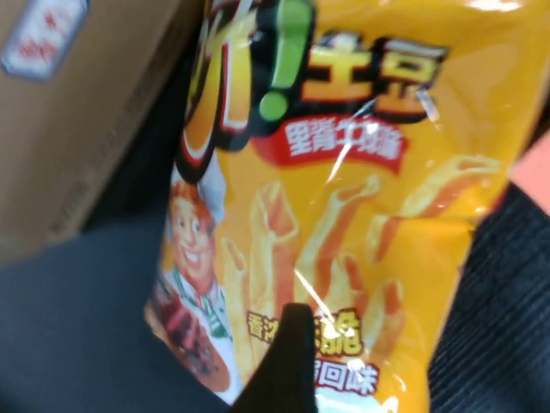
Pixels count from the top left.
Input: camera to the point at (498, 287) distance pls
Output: roughly 24.1 centimetres
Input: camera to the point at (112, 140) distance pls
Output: roughly 29.3 centimetres
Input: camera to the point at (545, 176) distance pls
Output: roughly 21.7 centimetres
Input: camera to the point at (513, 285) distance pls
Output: roughly 23.8 centimetres
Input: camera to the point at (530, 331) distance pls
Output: roughly 23.9 centimetres
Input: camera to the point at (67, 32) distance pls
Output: roughly 20.4 centimetres
